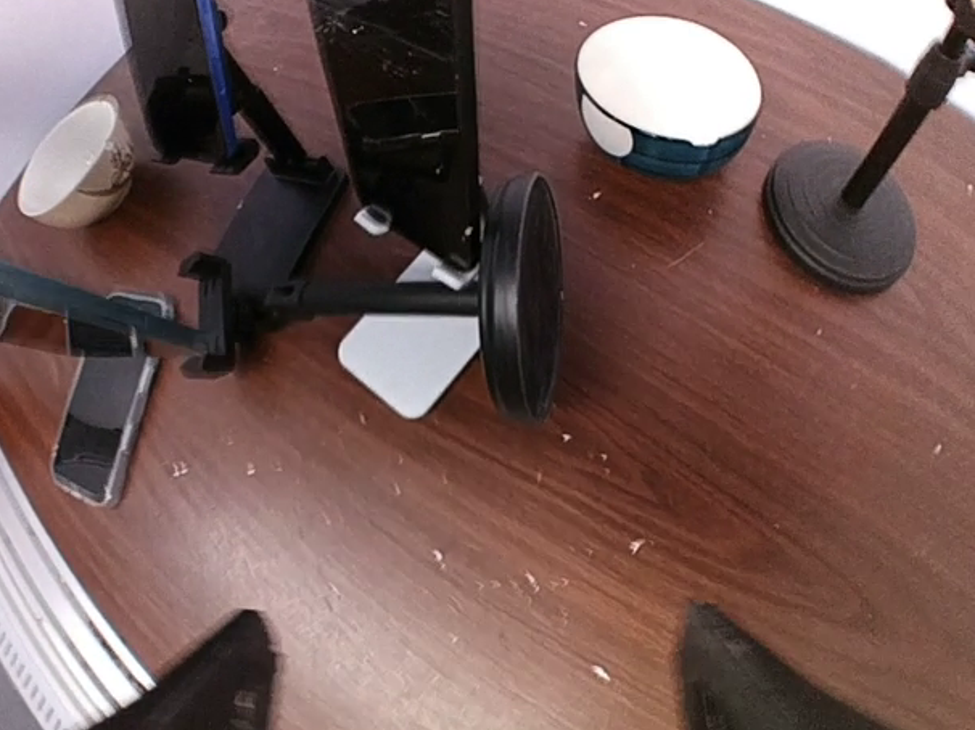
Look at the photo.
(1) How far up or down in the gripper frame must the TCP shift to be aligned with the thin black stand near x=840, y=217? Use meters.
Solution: up 0.052 m
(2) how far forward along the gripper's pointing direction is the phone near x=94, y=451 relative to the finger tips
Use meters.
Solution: approximately 0.193 m
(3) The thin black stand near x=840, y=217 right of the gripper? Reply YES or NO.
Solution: YES
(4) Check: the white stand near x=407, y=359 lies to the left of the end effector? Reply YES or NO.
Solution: YES
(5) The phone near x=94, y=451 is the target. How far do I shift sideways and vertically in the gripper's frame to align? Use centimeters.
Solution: left 26.0 cm, down 10.0 cm
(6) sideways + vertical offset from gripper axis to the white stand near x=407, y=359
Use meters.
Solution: left 0.036 m, down 0.038 m
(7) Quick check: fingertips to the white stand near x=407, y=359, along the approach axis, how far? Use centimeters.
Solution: approximately 21.2 cm
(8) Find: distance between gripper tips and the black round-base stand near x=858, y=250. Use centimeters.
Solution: approximately 31.5 cm
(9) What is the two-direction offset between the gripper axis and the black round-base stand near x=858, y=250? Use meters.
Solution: right 0.233 m, up 0.036 m
